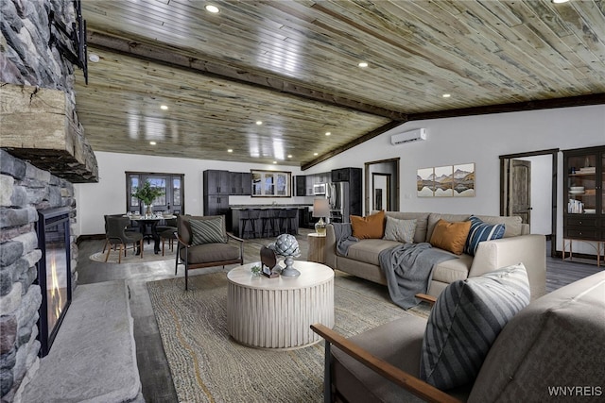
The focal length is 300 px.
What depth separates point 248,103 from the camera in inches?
209

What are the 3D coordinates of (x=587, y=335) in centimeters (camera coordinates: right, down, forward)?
(62, 29, 64)

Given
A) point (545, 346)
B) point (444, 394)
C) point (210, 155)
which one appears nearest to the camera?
point (545, 346)

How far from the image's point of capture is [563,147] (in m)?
4.96

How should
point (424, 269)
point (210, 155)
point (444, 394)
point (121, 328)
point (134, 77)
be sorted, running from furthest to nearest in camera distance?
point (210, 155)
point (134, 77)
point (424, 269)
point (121, 328)
point (444, 394)

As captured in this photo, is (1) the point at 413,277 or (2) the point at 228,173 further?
(2) the point at 228,173

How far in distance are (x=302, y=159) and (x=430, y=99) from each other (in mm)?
5327

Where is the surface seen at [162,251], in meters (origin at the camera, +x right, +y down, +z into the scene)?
(-2.89, 1.03, 6.10)

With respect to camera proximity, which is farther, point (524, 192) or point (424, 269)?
point (524, 192)

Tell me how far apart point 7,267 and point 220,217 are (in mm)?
3228

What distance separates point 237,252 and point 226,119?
326cm

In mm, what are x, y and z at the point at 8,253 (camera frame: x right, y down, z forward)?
(-1066, 189, 1076)

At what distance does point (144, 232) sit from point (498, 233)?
6.25 meters

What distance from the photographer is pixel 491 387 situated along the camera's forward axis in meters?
0.80

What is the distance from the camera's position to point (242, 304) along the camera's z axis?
87.5 inches

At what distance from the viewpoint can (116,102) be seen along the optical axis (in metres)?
4.96

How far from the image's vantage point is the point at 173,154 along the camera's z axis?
8.88 m

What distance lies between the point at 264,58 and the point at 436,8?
79.3 inches

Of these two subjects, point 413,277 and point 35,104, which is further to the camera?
point 413,277

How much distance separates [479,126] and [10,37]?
21.9 ft

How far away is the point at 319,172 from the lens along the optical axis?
401 inches

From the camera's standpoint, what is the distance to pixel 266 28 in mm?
3000

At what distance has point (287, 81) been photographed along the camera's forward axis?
4.71m
